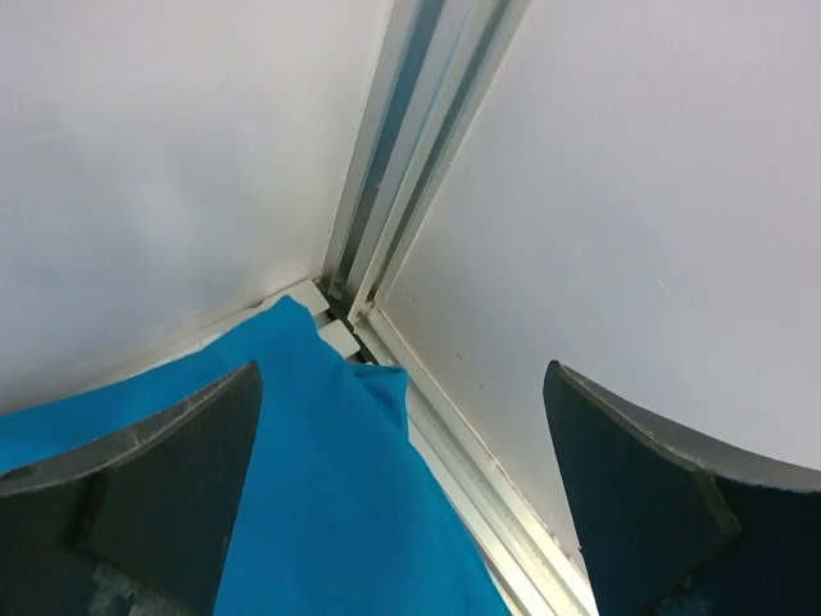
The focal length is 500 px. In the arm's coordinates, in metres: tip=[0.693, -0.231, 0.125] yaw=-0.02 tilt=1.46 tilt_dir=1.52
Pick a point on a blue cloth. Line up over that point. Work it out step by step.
Blue cloth: pixel (349, 529)
Spot straight below the gripper: (345, 470)
Offset right in the image: about 0.002 m
Offset up in the image: about -0.024 m
Image right, in the arm's axes = (cos(yaw), sin(yaw)) = (cos(-0.02), sin(-0.02)) = (1.000, -0.020)
Image up, in the arm's axes = (-sin(yaw), cos(yaw)) = (0.020, 1.000)
Move = offset right * image right + offset up * image up = 0.002 * (1.000, -0.020) + (-0.024) * (0.020, 1.000) = (0.002, -0.024) m
New position = tip + move = (0.693, -0.231) + (0.002, -0.024) = (0.695, -0.255) m
Length of the move = sqrt(0.002^2 + (-0.024)^2) = 0.024 m
Lined up before moving (within 0.02 m)? 0.024 >= 0.02, so no
